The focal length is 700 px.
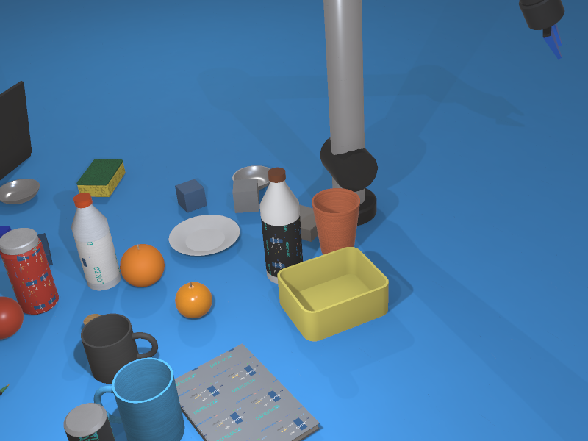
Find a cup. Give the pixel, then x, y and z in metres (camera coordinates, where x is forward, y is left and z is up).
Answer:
(336, 225), at (1.272, -0.077, -0.009)

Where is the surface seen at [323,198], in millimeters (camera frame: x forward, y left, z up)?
(1329, -56, 41)

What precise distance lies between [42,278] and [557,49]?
106.4 cm

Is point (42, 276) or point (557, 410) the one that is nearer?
point (557, 410)

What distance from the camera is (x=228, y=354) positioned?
3.670 ft

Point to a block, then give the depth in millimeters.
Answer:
(245,195), 1462 millimeters

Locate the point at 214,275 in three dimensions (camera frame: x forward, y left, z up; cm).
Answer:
(131.0, 14.8, -10.4)

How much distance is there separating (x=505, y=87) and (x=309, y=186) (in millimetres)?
725

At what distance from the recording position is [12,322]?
1173 mm

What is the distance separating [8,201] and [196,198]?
0.422m

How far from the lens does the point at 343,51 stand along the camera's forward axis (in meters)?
1.232

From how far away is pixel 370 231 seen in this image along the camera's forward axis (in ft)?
4.593

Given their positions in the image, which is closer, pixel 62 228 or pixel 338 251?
pixel 338 251

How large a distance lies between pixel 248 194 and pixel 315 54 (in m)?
0.916

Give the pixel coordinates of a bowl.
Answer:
(18,191)

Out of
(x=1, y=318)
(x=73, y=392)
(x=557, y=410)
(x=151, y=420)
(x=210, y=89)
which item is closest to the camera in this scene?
(x=151, y=420)

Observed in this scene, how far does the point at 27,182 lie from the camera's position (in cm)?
161.3

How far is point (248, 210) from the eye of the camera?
58.36 inches

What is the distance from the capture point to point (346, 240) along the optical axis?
1302 millimetres

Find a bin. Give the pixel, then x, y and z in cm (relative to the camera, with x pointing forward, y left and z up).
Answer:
(331, 288), at (125.5, -6.8, -12.2)

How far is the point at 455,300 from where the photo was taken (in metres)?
1.211
